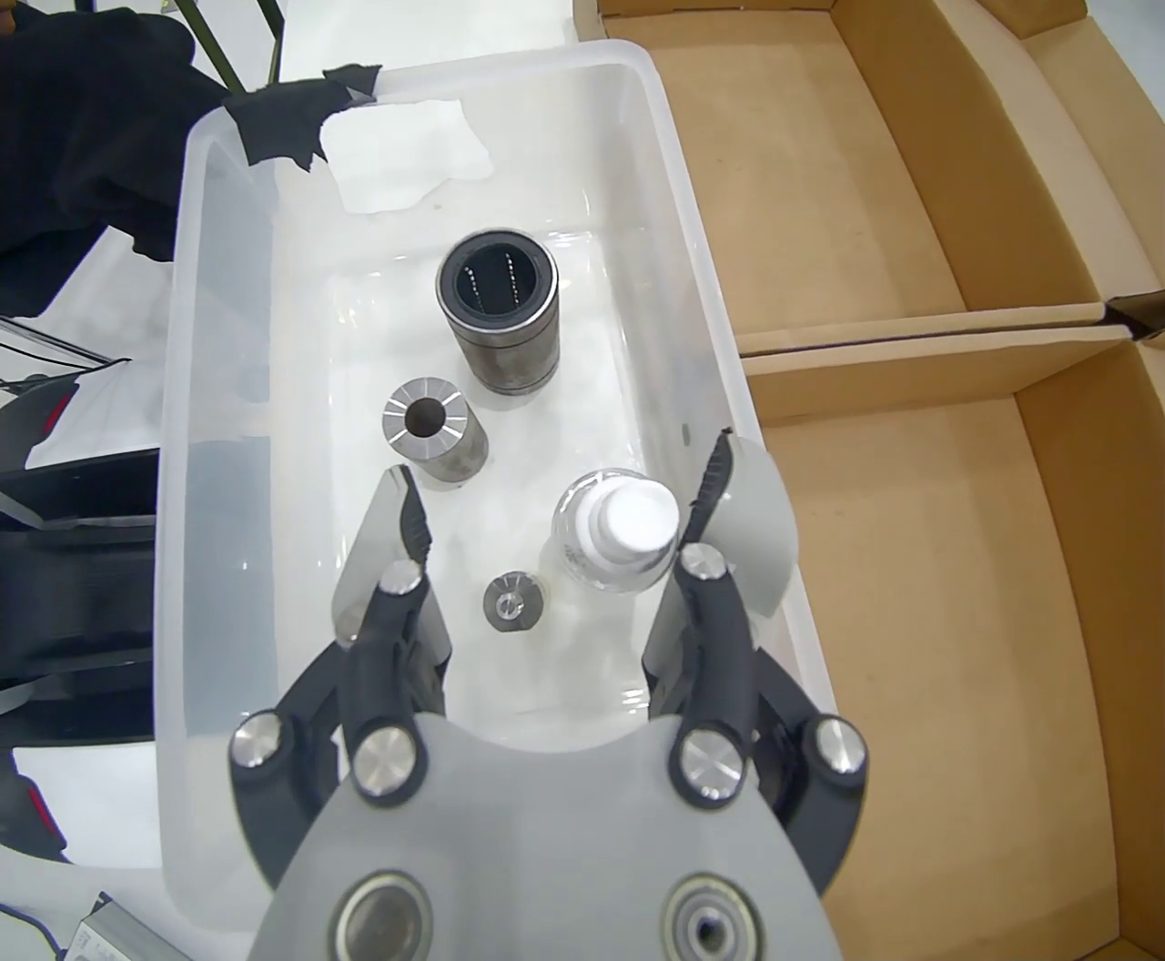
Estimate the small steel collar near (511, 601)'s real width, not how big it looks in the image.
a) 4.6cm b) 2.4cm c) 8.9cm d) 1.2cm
b
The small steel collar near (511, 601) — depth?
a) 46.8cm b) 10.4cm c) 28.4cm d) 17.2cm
d
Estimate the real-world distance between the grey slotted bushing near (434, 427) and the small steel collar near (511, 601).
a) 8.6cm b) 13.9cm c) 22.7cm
a
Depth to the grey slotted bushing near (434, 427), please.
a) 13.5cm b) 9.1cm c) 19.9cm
c
